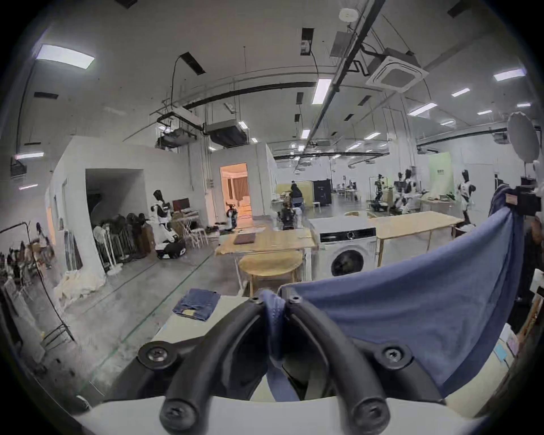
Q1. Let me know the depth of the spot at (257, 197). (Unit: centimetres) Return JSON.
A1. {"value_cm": 629.3}

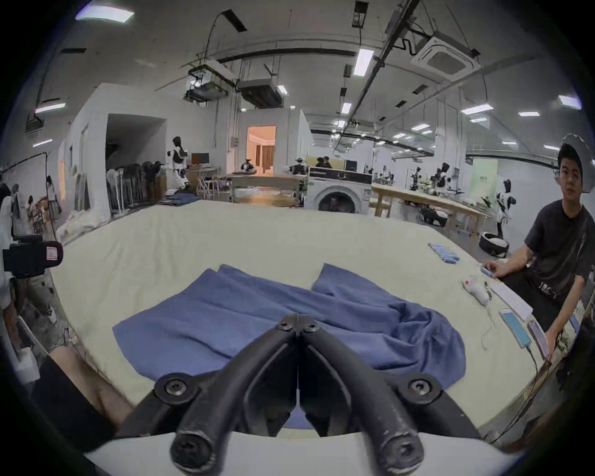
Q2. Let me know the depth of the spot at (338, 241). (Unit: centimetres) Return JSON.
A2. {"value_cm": 64.9}

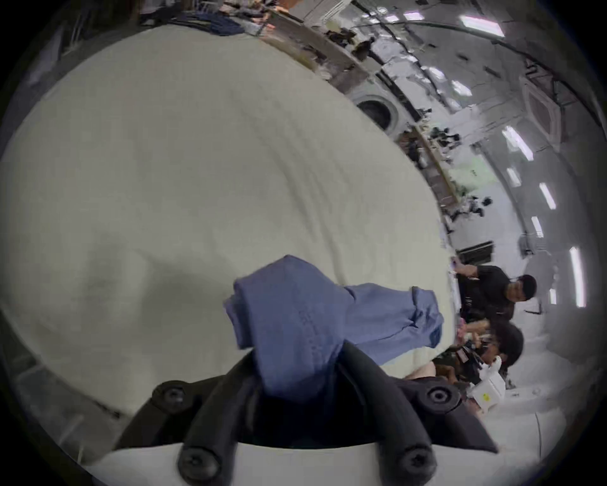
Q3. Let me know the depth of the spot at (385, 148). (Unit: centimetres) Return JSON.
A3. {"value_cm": 73.4}

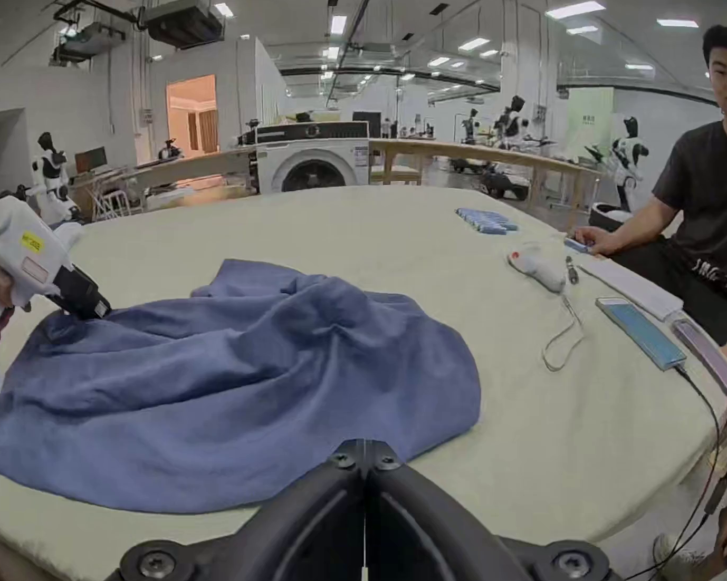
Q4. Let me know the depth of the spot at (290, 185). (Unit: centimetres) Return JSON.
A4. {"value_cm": 152.5}

